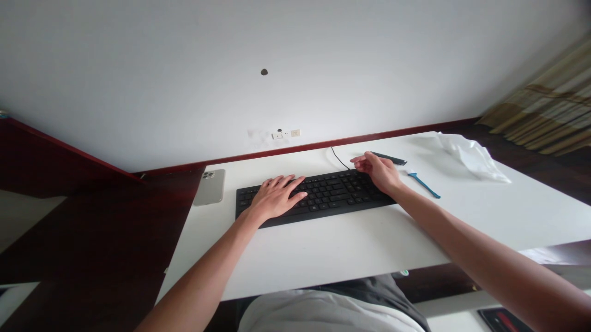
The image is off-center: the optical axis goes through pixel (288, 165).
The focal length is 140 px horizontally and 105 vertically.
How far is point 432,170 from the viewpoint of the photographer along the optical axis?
41.5cm

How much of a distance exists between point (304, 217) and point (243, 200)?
17.0cm

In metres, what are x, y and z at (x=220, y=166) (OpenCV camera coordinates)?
(-0.250, 0.007, 0.529)

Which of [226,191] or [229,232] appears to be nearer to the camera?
[229,232]

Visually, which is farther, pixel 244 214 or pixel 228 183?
pixel 228 183

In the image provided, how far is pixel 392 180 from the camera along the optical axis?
30.8 cm

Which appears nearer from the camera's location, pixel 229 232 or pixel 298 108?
pixel 229 232

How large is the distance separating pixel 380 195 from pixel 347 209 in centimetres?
9.9

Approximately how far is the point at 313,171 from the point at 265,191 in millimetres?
178

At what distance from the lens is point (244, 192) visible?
406 millimetres

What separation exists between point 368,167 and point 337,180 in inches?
3.73

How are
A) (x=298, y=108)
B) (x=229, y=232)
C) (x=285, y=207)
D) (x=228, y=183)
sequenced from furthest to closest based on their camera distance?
(x=298, y=108), (x=228, y=183), (x=285, y=207), (x=229, y=232)

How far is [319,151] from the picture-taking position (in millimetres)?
519

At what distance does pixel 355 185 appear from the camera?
1.264ft

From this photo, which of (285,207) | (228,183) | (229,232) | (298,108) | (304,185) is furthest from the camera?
(298,108)

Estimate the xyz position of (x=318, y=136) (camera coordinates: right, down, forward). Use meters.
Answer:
(0.289, -0.364, 1.357)

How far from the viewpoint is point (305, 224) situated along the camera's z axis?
32.0cm

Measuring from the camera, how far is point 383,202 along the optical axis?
1.132ft

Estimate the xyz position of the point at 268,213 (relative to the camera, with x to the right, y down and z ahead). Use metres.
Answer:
(-0.042, 0.139, 0.311)

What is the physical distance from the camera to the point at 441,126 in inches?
49.90

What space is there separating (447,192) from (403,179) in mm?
107

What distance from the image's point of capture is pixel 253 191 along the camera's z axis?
15.96 inches

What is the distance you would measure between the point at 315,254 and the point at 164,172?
6.854 feet
